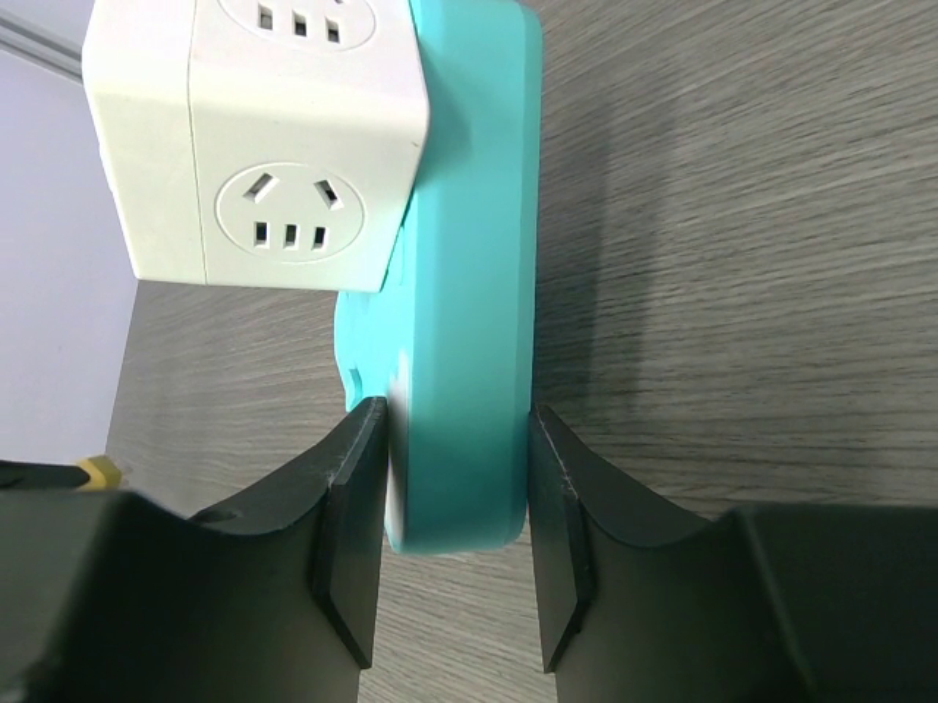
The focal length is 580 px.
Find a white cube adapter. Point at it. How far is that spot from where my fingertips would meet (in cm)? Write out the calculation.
Where the fingertips would meet: at (460, 420), depth ≈ 14.9 cm
White cube adapter: at (261, 125), depth ≈ 10.5 cm
Ahead = object depth - fingertip depth = 10.5 - 14.9 = -4.4 cm
Right of the fingertips ≈ -3.6 cm
Down from the fingertips ≈ -6.0 cm
Distance = √(ahead² + right² + down²) = √((-4.4)² + (-3.6)² + (-6.0)²) = 8.3 cm
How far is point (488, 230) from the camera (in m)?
0.131
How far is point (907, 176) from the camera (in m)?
0.128
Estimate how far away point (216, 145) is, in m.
0.106
